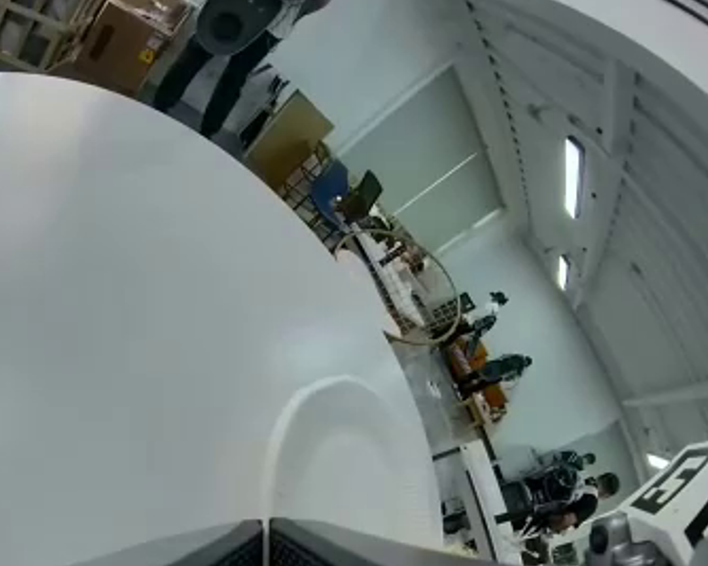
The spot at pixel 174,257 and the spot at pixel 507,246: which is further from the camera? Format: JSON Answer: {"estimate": "spot at pixel 507,246"}
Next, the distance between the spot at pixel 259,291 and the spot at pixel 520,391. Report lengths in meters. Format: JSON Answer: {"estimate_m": 6.37}
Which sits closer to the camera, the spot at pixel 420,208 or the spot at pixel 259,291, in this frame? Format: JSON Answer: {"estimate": "spot at pixel 259,291"}
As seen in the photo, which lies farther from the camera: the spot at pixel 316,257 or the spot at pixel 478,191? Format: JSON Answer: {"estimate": "spot at pixel 478,191"}
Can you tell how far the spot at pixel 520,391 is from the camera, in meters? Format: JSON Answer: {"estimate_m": 5.52}
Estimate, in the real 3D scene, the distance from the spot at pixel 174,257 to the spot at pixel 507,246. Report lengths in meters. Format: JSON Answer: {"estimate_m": 6.86}
